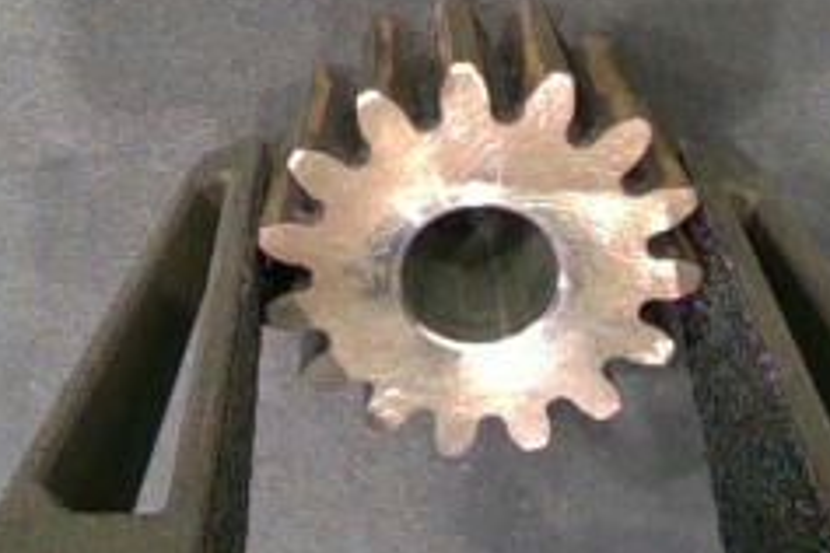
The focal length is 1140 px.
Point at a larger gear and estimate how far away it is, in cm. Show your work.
Pixel: (485, 288)
Endpoints: (292, 154), (675, 300)
Span in the image = √((675 - 292)² + (300 - 154)²) = 410 px
Physical span ≈ 3.9 cm
Depth = focal length × physical span / span in the image = 1140 × 3.9 / 410 = 10.8 cm
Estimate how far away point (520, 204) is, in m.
0.102
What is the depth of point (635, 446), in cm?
14.9
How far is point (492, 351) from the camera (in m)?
0.110
